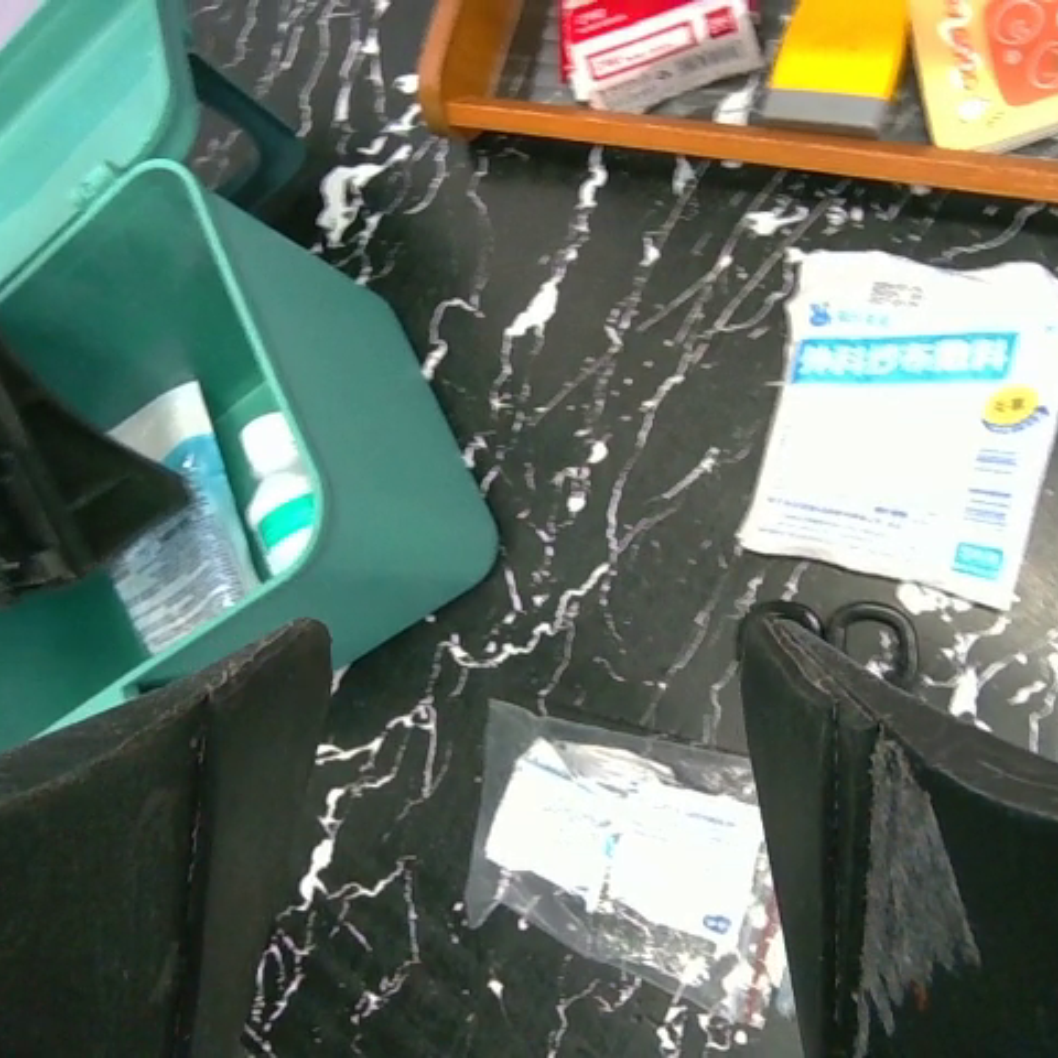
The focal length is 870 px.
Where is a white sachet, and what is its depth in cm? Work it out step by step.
Position in the image: (922, 419)
Opposite edges: (880, 577), (952, 272)
Size in pixels = √((952 - 880)² + (577 - 272)²) = 313 px
Real size ≈ 10.4 cm
Distance = focal length × real size / size in pixels = 870 × 10.4 / 313 = 28.9 cm
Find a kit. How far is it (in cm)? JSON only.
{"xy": [349, 441], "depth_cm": 27.7}
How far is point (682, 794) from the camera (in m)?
0.318
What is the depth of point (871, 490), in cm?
29.2
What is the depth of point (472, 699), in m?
0.360
